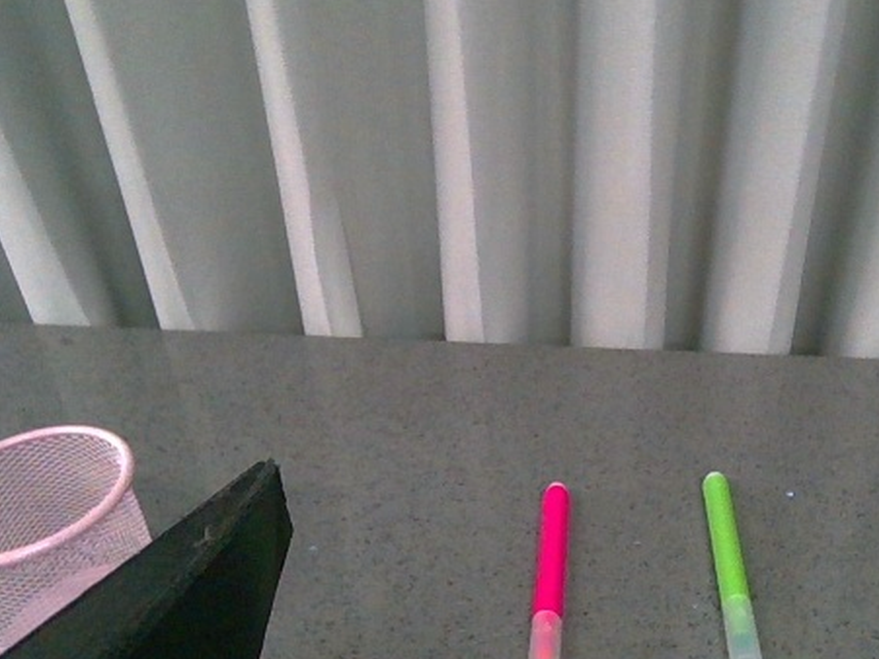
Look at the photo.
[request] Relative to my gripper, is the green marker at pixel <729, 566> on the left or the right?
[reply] The answer is right.
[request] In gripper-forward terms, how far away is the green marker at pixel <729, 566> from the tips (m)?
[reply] The green marker at pixel <729, 566> is 0.221 m ahead.
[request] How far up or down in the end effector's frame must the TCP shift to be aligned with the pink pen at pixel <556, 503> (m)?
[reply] The up/down move of the end effector in its own frame that lines it up with the pink pen at pixel <556, 503> is 0.263 m down.
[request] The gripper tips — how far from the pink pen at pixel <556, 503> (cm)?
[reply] My estimate: 37.8 cm.
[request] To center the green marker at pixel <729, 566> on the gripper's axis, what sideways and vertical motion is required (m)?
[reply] The sideways and vertical offset from the gripper's axis to the green marker at pixel <729, 566> is 0.101 m to the right and 0.261 m down.
